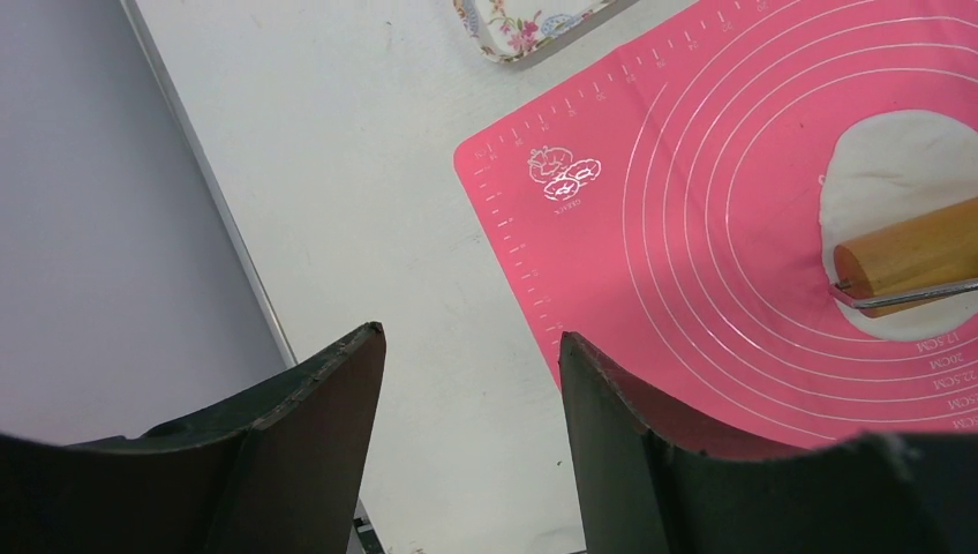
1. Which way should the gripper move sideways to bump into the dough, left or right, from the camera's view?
right
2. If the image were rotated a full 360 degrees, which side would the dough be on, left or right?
right
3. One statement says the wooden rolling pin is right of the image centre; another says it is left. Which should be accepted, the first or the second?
the first
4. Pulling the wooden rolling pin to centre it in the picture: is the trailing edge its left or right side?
right
